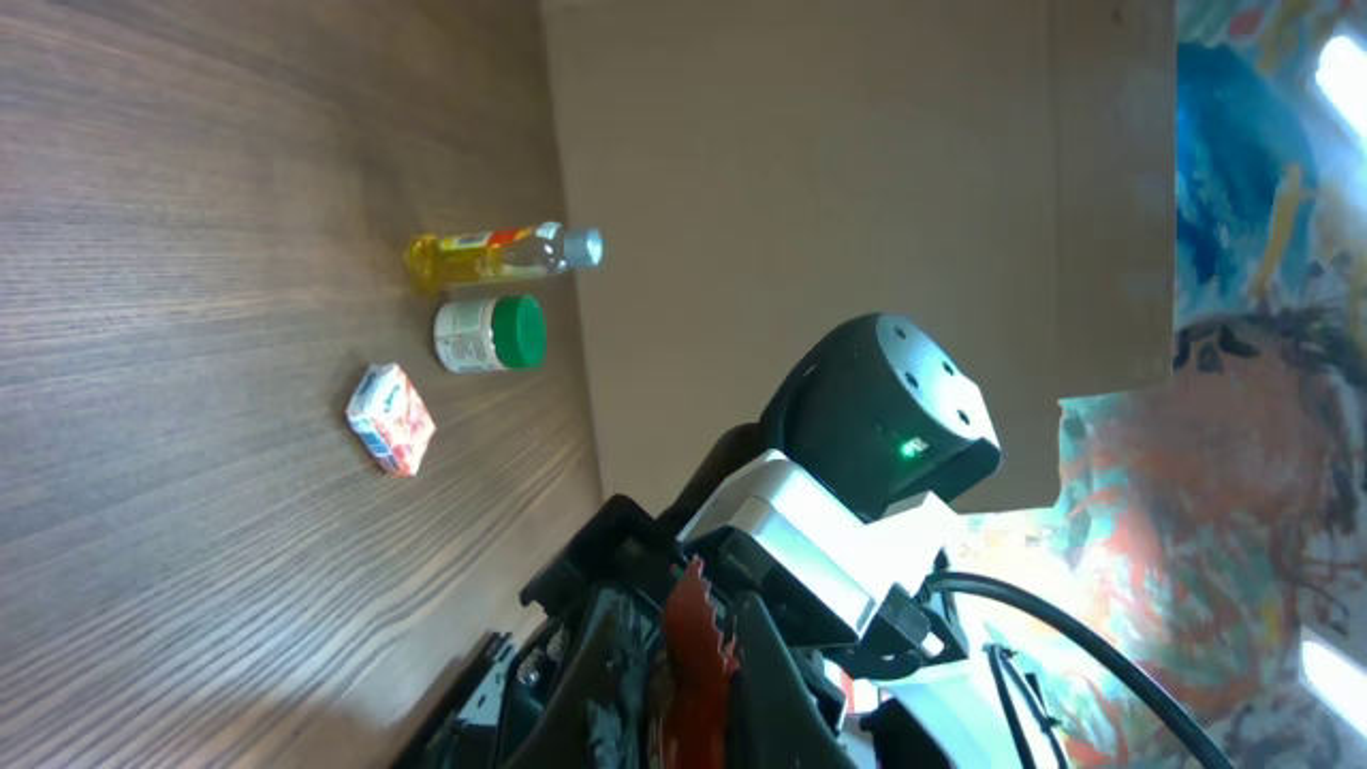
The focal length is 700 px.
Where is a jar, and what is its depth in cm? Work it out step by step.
Pixel: (492, 334)
Opposite edges: (434, 337), (545, 330)
Size in pixels = √((545 − 434)² + (337 − 330)²) = 111 px
Physical size ≈ 9.7 cm
Depth = focal length × physical size / size in pixels = 700 × 9.7 / 111 = 61.2 cm
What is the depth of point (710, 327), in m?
0.986
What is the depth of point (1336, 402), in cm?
175.1
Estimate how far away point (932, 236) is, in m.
0.915
